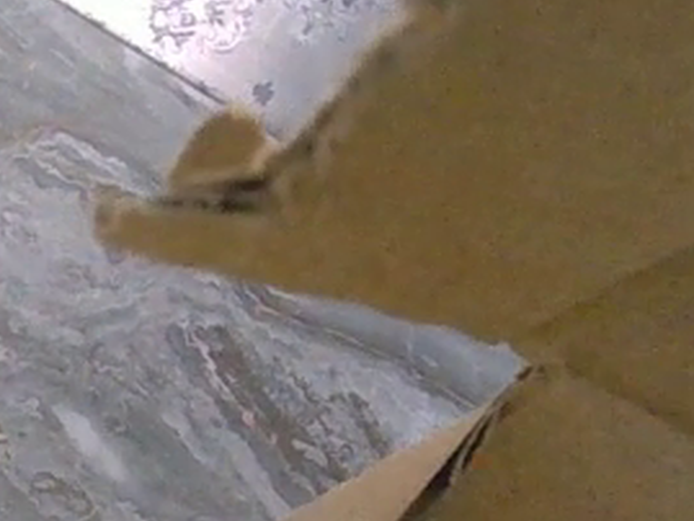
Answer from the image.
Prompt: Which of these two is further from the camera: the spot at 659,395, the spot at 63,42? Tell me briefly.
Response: Looks like the spot at 63,42.

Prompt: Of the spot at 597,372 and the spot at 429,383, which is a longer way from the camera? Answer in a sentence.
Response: The spot at 429,383 is deeper.

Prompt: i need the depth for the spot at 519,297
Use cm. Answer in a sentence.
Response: Its depth is about 6.3 centimetres.

